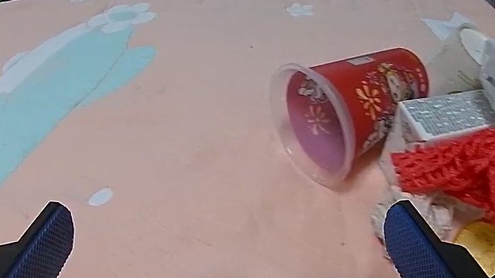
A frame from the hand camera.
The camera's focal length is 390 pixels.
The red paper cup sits 29.6 centimetres from the camera.
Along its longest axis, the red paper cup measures 11.5 centimetres.
